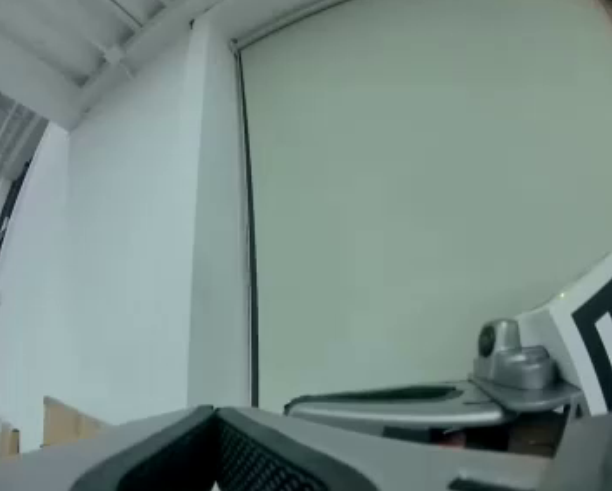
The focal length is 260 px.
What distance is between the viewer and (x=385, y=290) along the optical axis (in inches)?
23.95

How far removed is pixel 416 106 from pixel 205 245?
73.4 centimetres

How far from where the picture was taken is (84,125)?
1.257 m

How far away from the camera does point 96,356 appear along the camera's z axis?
1.654ft

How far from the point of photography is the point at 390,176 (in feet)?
2.347

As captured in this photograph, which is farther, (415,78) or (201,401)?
(415,78)

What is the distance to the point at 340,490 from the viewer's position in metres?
0.051

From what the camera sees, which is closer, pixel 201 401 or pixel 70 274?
pixel 201 401

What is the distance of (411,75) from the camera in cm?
83.0

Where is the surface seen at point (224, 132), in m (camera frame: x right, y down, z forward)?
(-0.241, -0.369, 0.791)

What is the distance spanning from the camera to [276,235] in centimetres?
73.7

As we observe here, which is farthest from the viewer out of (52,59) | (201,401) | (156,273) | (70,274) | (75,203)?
(52,59)

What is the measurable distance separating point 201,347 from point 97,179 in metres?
0.927

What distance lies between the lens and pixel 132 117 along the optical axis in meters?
0.961

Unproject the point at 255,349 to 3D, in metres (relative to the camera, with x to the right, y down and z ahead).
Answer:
(-0.118, 0.264, 0.623)

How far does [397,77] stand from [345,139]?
31.5 cm

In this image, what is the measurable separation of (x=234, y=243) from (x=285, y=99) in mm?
614

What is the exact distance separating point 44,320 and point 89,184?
0.637 metres

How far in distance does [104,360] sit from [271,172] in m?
0.740

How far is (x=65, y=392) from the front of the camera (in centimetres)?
49.2

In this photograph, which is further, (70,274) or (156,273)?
(70,274)

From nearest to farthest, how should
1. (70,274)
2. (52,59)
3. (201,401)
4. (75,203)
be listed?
(201,401) < (70,274) < (75,203) < (52,59)

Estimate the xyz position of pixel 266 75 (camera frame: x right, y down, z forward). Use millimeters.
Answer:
(-127, -732, 1048)
